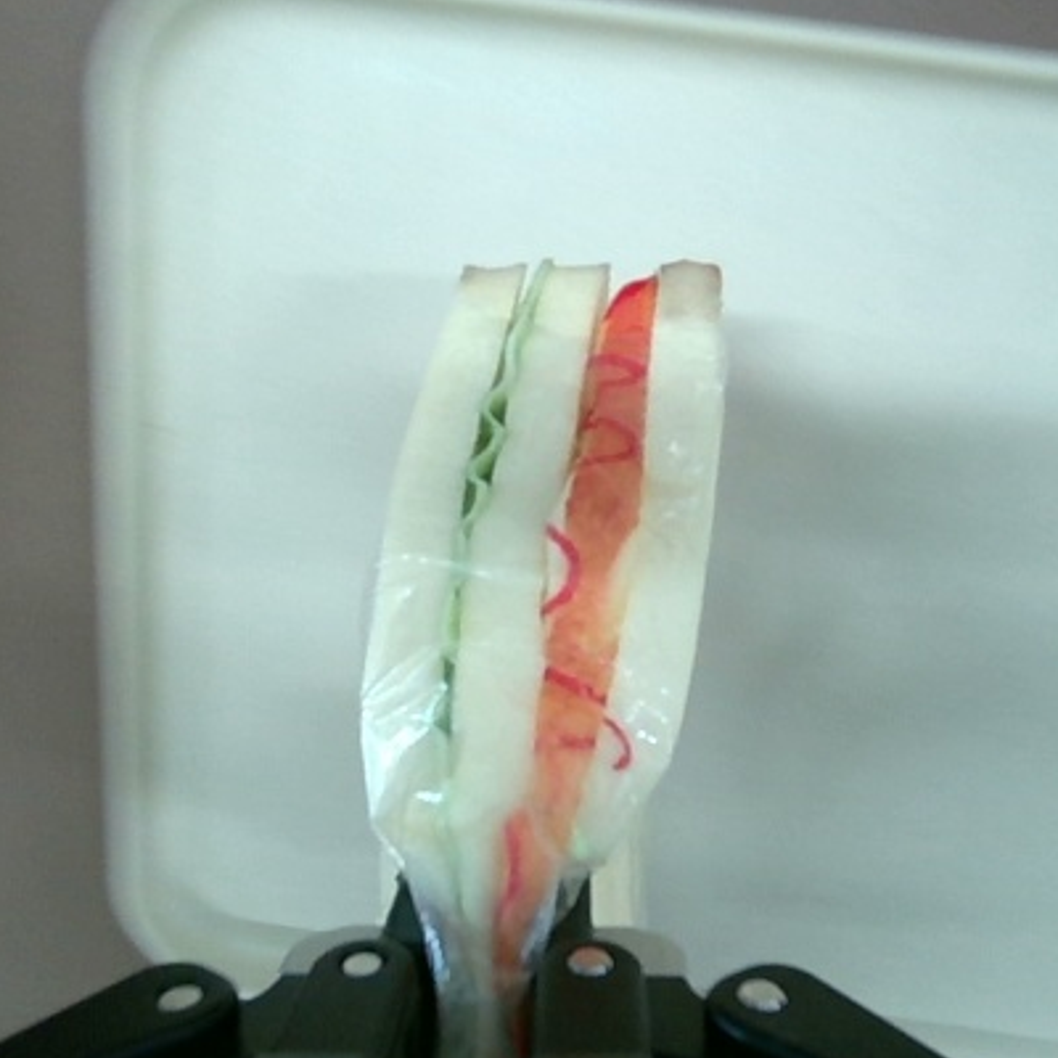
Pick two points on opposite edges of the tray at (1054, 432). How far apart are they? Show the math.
Physical size ≈ 24.4 cm
Edges: (708, 980), (831, 30)
Apparent size = sqrt((831 - 708)^2 + (980 - 30)^2) = 958 px
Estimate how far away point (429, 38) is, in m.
0.219
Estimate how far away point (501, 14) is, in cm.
21.7
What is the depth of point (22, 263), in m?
0.243
